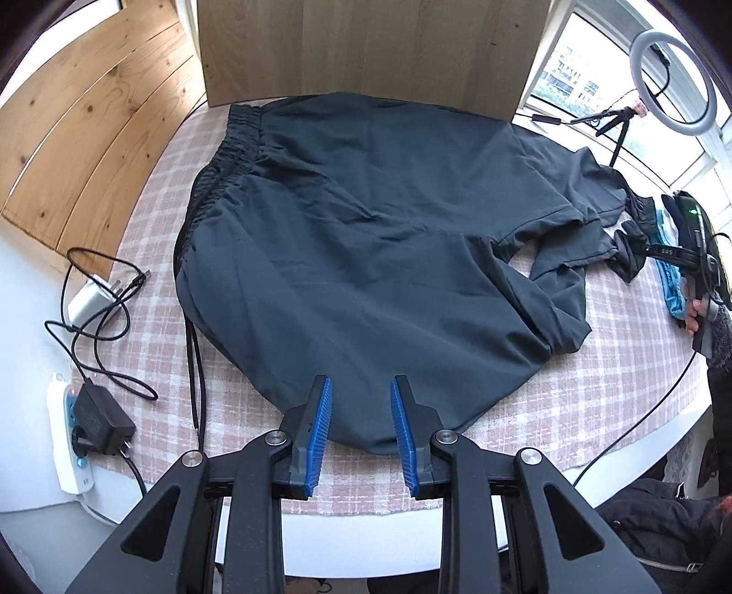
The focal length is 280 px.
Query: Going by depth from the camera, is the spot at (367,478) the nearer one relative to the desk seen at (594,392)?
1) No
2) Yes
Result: 2
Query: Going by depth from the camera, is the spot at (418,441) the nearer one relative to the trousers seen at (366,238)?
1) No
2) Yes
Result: 2
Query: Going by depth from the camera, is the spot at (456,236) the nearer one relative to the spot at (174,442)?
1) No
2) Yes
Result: 1
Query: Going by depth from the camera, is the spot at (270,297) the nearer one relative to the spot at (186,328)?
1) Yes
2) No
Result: 1
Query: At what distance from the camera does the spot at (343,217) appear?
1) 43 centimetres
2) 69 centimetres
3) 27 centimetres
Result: 3
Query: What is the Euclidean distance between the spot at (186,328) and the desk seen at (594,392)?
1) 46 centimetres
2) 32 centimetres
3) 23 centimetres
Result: 1
